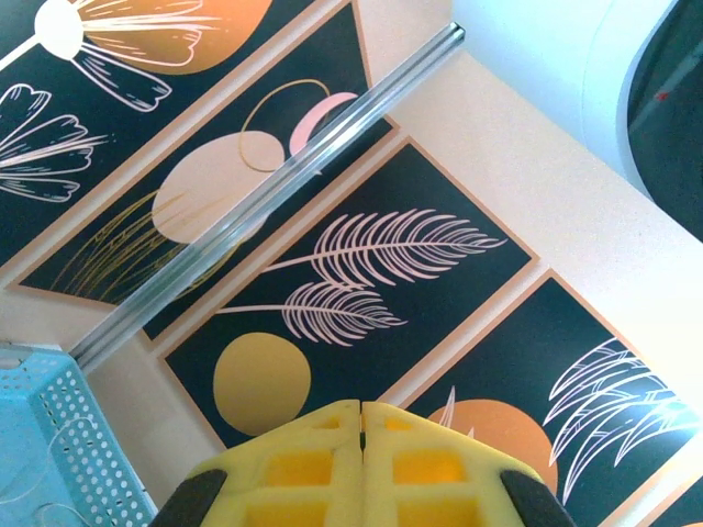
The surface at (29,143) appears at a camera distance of 452 millimeters.
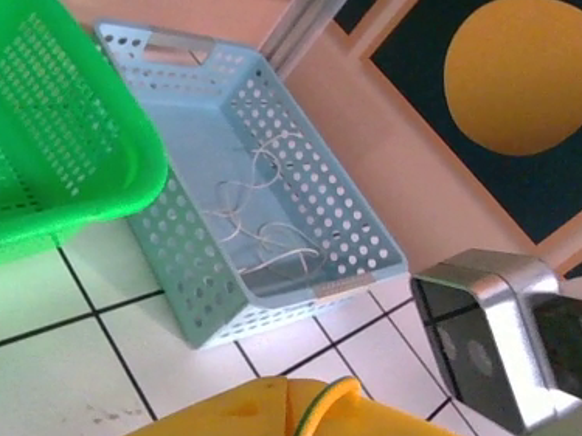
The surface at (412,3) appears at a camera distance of 741 millimeters.
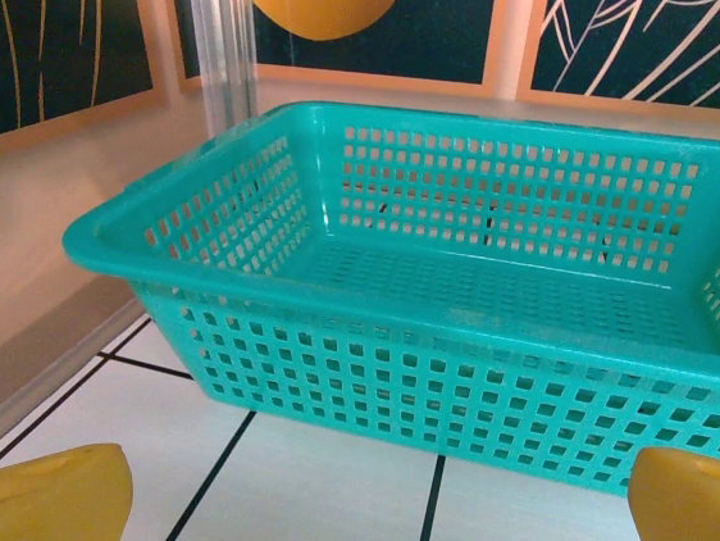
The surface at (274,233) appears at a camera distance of 359 millimeters.
